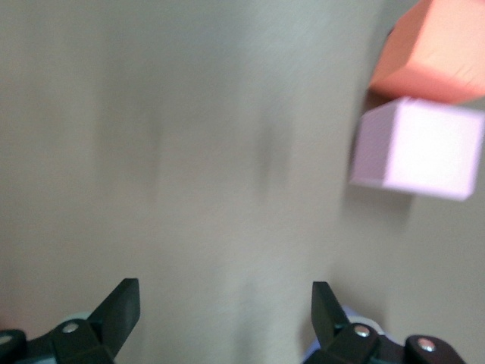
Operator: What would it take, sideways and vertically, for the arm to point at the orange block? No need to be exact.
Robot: Right 14 cm; up 14 cm.
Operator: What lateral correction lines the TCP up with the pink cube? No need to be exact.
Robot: Right 13 cm.
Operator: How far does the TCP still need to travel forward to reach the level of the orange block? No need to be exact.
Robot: Roughly 5 cm.
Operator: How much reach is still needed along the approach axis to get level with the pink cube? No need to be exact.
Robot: Roughly 4 cm.
